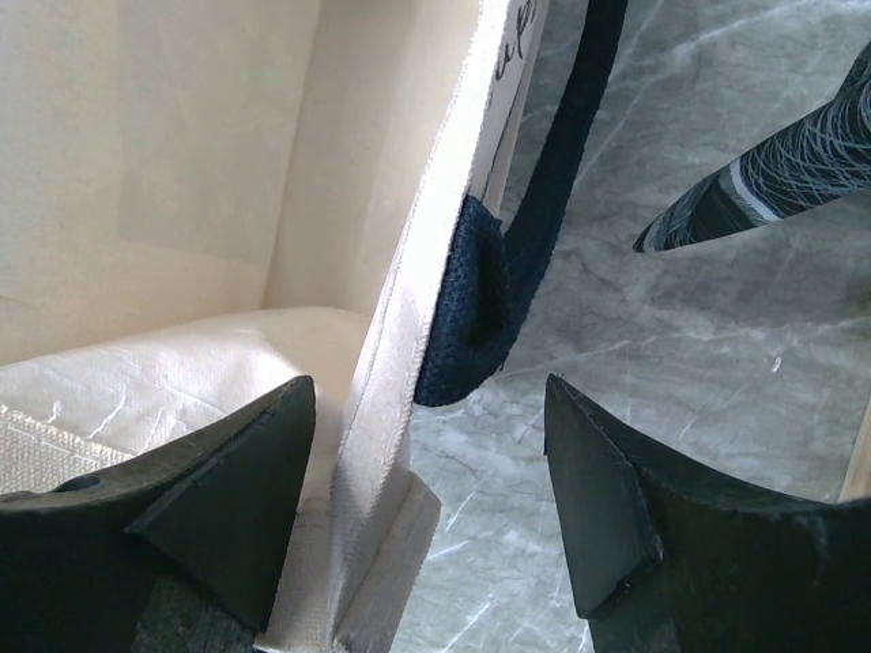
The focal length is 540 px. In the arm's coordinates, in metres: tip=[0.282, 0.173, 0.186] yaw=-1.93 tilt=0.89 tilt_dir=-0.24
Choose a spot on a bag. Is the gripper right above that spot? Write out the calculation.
Bag: pixel (234, 184)
Where the gripper would land: (426, 390)
Error right in the picture ≈ -0.128 m
Error up in the picture ≈ 0.093 m
Picture right, in the arm's axes = (cos(yaw), sin(yaw)) = (cos(-1.93), sin(-1.93)) = (-0.352, -0.936)
Picture up, in the arm's axes = (-sin(yaw), cos(yaw)) = (0.936, -0.352)
Move = error right × picture right + error up × picture up = -0.128 × (-0.352, -0.936) + 0.093 × (0.936, -0.352) = (0.132, 0.087) m
New position = tip + move = (0.282, 0.173) + (0.132, 0.087) = (0.414, 0.260) m
Length of the move = √(0.132² + 0.087²) = 0.158 m
Lined up (within 0.02 m)? 0.158 ≥ 0.02, so no
